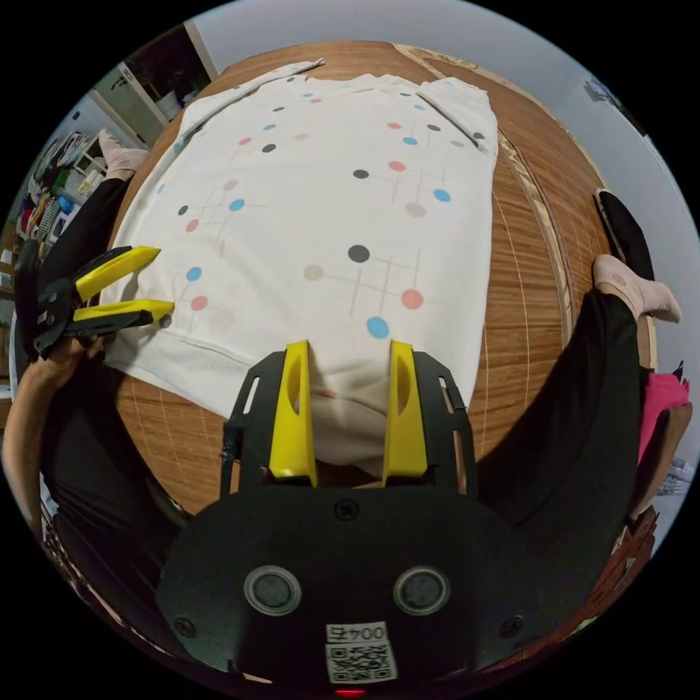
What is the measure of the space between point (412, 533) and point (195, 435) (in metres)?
0.253

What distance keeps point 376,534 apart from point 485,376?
0.681 feet

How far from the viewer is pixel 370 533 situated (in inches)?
1.55

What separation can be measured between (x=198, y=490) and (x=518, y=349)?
1.424 ft

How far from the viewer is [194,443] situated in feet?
0.620

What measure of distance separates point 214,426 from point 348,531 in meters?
0.215

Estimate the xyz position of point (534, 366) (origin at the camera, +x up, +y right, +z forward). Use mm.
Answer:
(-19, 223, 190)

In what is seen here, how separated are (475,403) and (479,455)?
2.51 inches

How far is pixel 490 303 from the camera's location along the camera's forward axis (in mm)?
194

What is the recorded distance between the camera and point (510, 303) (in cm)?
19.2

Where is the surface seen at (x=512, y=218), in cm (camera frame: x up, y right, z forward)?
(18.1, 21.9, 19.4)

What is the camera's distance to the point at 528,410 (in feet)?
0.619

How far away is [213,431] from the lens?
0.189 meters

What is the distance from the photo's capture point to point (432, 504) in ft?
0.146

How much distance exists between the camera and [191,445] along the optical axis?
0.189 metres

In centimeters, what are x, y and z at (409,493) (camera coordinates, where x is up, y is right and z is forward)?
(-4.0, 1.6, 4.8)

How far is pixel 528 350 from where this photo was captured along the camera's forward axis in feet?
0.626

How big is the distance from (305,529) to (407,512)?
1.07 inches
